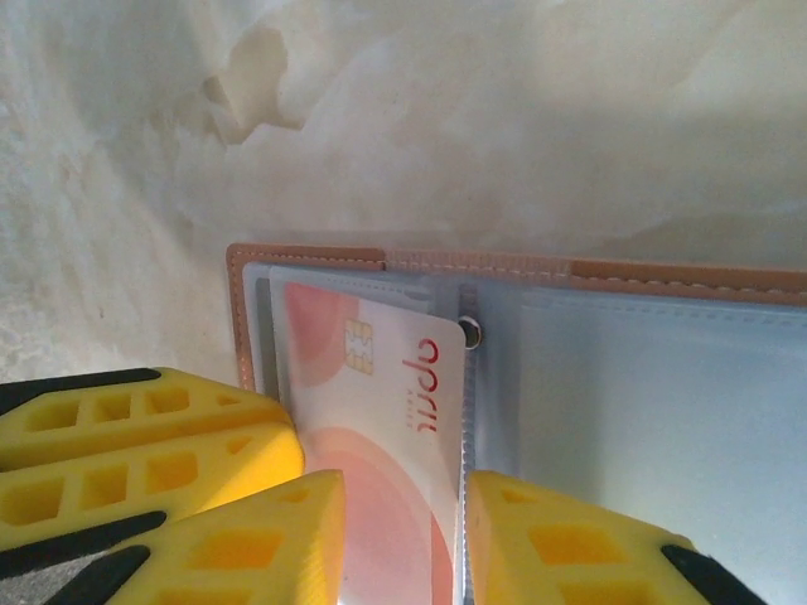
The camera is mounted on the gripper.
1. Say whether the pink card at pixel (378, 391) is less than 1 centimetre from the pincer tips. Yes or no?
no
